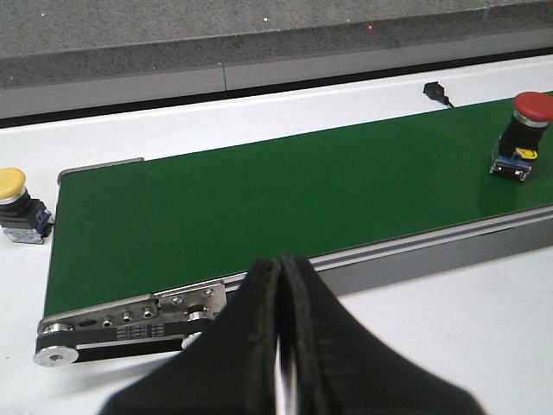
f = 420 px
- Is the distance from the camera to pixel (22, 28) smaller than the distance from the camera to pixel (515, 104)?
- no
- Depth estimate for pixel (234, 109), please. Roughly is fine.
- 59cm
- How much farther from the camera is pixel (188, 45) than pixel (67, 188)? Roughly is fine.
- 15cm
